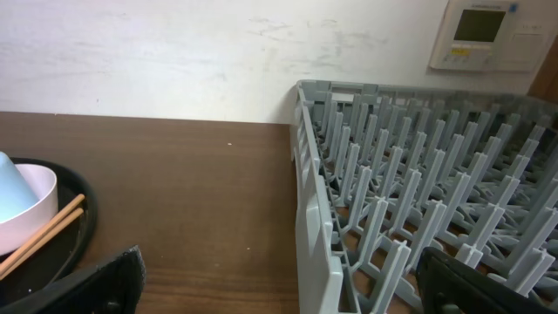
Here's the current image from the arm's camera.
### Can you tell how far the light-blue cup is from the camera?
A. 29.2 cm B. 62.7 cm
A

### To point my fingers straight at the round black tray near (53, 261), up or down in my image?
A. down B. up
A

### how far ahead along the gripper direction is the round black tray
A. 13.9 cm B. 19.7 cm C. 7.0 cm D. 9.9 cm
A

### Right or left: which way to slide the gripper toward the light-blue cup?
A. right B. left
B

